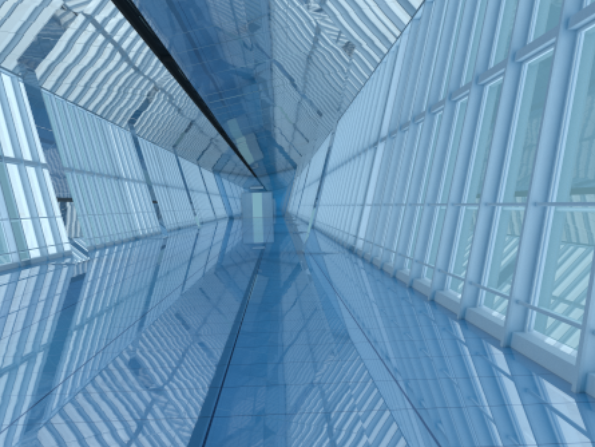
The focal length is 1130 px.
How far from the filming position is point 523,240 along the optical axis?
27.9 feet

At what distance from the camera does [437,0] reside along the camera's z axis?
18492mm

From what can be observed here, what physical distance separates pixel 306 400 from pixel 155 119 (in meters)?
33.7

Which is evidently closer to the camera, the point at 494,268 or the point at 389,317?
the point at 389,317

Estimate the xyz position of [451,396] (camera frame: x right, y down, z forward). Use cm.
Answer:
(80, 85, 655)

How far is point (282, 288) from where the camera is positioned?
15.1m

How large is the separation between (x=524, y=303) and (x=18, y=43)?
49.5 ft

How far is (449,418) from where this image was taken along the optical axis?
5.94 m

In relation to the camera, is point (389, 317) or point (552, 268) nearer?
point (389, 317)

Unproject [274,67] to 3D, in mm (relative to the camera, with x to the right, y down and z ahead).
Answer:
(-493, -3333, 25245)

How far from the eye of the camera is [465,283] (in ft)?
34.5

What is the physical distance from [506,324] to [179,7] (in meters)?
8.34

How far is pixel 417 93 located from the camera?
1851cm

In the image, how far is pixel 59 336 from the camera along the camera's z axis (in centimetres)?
1036

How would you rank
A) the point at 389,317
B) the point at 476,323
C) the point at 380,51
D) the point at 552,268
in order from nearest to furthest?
the point at 476,323
the point at 389,317
the point at 552,268
the point at 380,51

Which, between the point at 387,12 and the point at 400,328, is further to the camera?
the point at 387,12

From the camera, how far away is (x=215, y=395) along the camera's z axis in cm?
689

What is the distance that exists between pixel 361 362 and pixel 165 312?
4637mm

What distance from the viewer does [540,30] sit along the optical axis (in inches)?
912

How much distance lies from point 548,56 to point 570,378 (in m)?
16.6

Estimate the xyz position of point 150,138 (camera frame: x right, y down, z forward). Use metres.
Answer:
(-7.19, -4.04, 56.75)

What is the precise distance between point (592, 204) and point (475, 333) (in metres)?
2.60

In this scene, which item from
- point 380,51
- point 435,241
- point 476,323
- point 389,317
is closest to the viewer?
point 476,323
